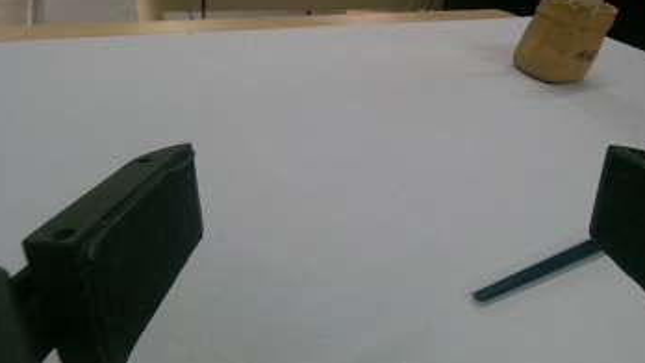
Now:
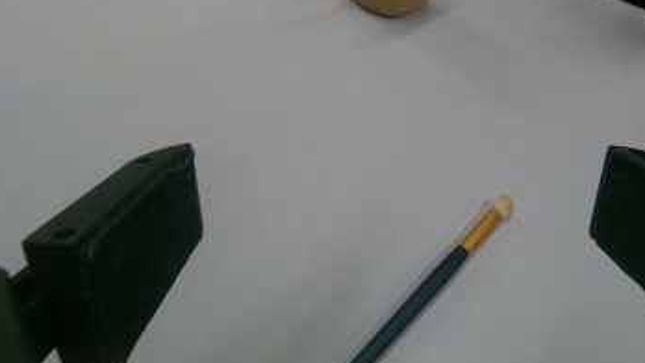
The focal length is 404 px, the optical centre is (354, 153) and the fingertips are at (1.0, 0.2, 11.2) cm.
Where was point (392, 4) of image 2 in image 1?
[553, 71]
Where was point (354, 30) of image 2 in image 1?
[512, 88]
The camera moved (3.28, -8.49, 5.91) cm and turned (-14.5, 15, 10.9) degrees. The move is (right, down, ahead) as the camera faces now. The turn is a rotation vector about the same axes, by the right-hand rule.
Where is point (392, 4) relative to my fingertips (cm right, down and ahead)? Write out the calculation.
Same point in image 1: (553, 71)
Lens distortion: small
Corrected for the turn = (553, 71) rotated by (14.5, -15, -10.9) degrees = (418, -59)
Disparity in y = -59 − 4 = -63 px
Pixels from centre = -59 − 153 = -212 px
Depth = (focal length × move down − pixels from centre × move ahead) ÷ disparity = (404 × (-8.49) − (-212) × 5.91) ÷ (-63) = (-3429.96 − (-1252.92)) ÷ (-63) = -2177.04 ÷ (-63) = 34.6 cm
Right of the camera = (x − centre x) × depth ÷ focal length = (392 − 354) × 34.6 ÷ 404 = 3.3 cm
Down from the camera = (y − centre y) × depth ÷ focal length = (4 − 153) × 34.6 ÷ 404 = -12.8 cm
Offset = (right, down, depth) − fingertips = (3.3, -12.8, 34.6) − (1.0, 0.2, 11.2) = (2.3, -13.0, 23.4) cm
Would closing now pinch that exact spot? no
